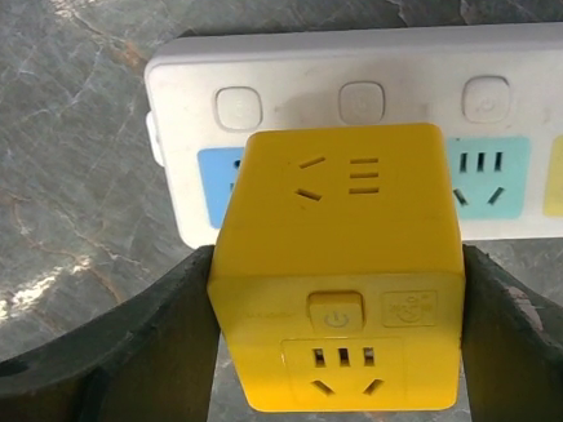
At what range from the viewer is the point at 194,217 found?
21.7 centimetres

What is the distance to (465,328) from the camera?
12.8 centimetres

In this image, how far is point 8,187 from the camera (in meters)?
0.25

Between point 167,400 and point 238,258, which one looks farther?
point 238,258

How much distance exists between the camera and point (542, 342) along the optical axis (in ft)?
0.27

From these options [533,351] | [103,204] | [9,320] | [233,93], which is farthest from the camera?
[9,320]

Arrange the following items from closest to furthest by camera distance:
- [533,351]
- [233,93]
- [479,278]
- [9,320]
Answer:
[533,351] < [479,278] < [233,93] < [9,320]

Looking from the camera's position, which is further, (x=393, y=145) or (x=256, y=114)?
(x=256, y=114)

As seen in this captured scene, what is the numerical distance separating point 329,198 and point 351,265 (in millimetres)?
23

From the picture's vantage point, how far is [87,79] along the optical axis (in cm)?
22.3

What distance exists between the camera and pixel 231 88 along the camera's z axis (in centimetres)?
18.7

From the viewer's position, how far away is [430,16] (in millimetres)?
196

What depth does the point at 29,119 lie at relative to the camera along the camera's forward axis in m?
0.23

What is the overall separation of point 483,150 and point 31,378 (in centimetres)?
16.0

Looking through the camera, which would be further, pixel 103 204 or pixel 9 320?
pixel 9 320

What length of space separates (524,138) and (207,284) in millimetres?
123

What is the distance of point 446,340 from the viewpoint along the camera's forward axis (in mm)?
129

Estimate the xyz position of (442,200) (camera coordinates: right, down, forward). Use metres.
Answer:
(0.039, -0.002, 0.132)

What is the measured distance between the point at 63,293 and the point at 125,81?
4.62 inches

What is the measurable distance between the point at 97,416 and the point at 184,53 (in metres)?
0.14

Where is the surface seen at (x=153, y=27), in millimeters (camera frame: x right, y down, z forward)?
(-47, -68, 210)

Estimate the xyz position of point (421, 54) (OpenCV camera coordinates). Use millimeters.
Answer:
(45, -51, 175)

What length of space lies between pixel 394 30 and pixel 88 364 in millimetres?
155
